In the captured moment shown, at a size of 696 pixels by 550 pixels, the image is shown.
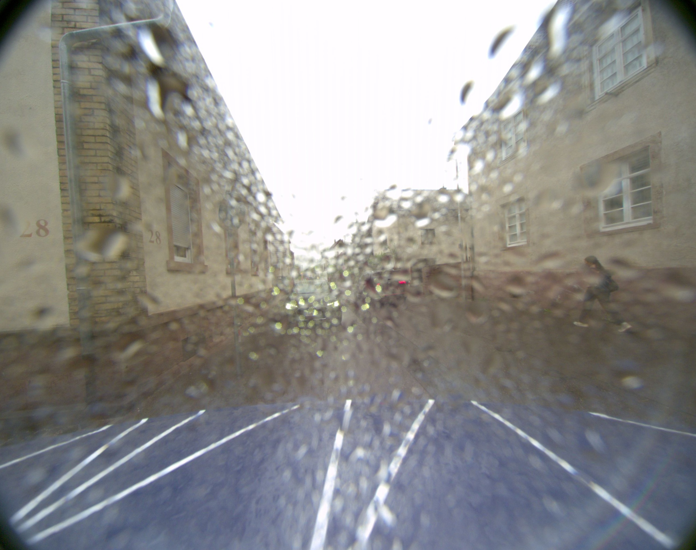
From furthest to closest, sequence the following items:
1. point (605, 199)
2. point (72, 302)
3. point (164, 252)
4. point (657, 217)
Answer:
point (605, 199) → point (657, 217) → point (164, 252) → point (72, 302)

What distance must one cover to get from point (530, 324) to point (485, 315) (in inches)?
60.2

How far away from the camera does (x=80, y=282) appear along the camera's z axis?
2817 mm

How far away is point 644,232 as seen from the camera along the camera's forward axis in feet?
15.5

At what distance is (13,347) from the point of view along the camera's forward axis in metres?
2.71

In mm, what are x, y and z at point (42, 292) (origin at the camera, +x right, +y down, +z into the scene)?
(-3512, 171, 2796)

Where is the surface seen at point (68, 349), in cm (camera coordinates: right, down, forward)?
(-317, 81, 276)

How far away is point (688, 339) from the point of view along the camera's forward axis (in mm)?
4234

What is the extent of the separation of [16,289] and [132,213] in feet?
4.67

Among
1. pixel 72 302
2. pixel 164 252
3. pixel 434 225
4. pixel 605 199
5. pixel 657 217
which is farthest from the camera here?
pixel 434 225

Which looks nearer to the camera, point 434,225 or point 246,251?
point 246,251

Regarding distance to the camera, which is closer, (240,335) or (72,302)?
(72,302)

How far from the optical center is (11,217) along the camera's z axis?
2780mm

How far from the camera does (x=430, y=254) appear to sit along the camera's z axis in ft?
69.0

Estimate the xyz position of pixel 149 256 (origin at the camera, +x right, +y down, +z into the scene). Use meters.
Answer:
(-3.05, -0.32, 3.74)

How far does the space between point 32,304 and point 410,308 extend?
1002 cm

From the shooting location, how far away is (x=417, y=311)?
954 cm

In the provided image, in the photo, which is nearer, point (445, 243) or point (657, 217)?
point (657, 217)

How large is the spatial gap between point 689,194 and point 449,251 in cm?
1752

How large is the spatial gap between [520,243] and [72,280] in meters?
10.2

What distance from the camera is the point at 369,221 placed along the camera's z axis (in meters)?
27.4

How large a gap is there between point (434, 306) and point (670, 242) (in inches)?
266

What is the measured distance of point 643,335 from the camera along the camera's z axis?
483cm
